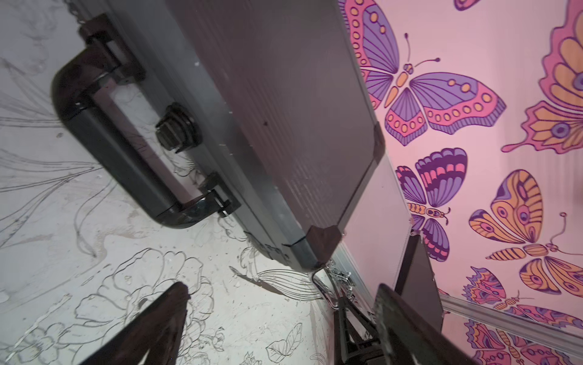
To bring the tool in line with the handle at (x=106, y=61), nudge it left.
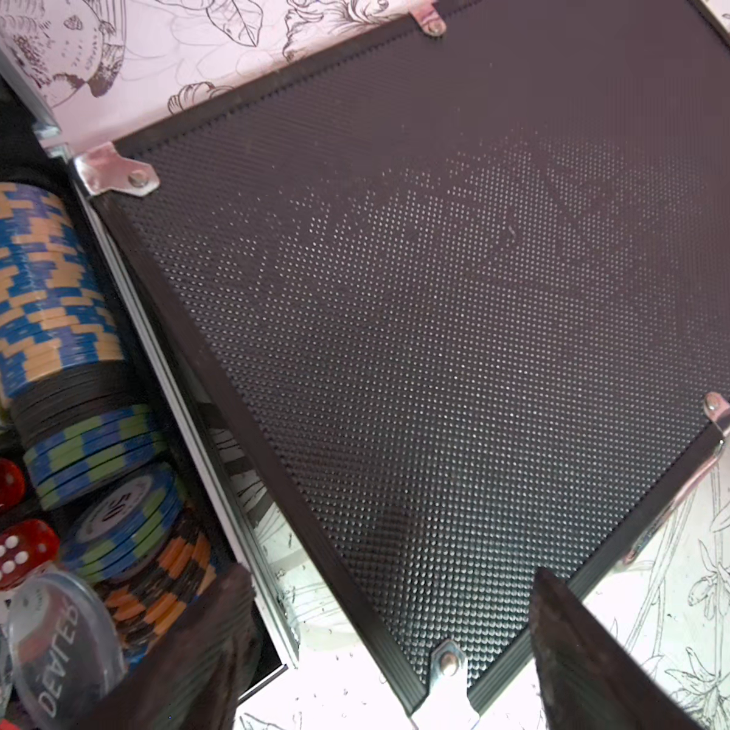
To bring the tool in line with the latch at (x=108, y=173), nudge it left.
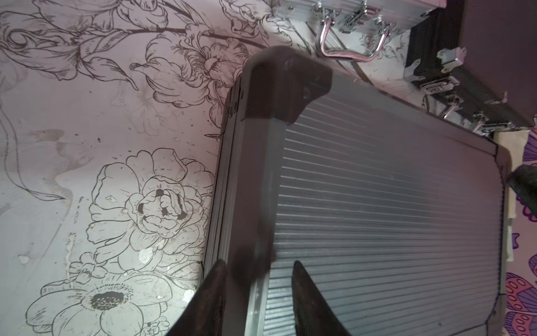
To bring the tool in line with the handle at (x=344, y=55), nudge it right.
